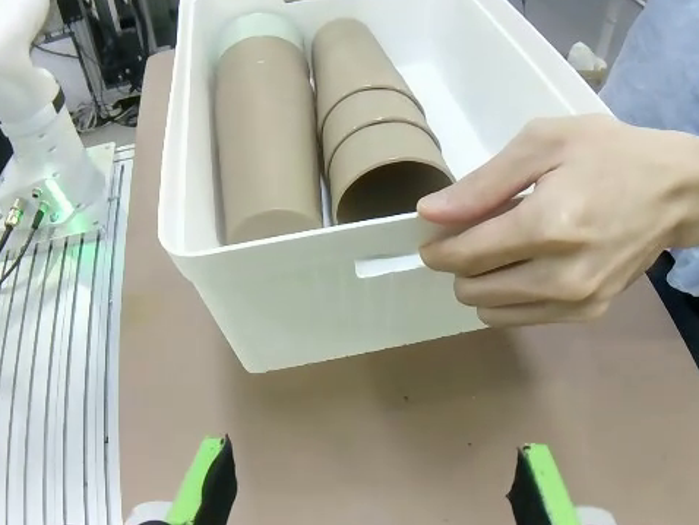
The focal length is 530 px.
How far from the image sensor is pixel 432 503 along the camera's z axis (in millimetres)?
414

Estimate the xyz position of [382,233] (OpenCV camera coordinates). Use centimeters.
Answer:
(1.6, -1.4, 25.1)

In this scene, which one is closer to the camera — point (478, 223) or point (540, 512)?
point (540, 512)

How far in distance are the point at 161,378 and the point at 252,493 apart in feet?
0.50

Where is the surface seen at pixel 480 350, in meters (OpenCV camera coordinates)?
(0.131, 0.087, 0.507)

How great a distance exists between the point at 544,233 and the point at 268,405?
34.5 cm

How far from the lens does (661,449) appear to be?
0.43m

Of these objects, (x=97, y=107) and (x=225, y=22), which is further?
(x=97, y=107)

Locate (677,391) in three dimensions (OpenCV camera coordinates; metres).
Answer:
(0.348, 0.132, 0.467)

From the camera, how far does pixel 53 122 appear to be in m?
0.72

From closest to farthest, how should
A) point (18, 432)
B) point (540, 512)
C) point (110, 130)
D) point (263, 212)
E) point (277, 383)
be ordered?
point (540, 512) → point (263, 212) → point (277, 383) → point (18, 432) → point (110, 130)

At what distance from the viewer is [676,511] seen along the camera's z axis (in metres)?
0.39

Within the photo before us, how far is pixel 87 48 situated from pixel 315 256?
2470mm

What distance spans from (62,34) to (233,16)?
2249 mm

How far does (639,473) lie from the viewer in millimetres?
416

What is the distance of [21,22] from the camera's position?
0.57 m

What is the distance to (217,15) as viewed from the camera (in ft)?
1.51

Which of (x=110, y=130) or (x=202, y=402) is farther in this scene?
(x=110, y=130)

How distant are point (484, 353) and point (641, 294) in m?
0.22

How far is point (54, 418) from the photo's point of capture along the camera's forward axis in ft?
2.00

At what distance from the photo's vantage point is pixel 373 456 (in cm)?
44.3

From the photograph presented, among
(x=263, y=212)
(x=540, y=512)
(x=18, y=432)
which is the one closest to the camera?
(x=540, y=512)

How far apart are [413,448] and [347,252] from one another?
26.2 cm
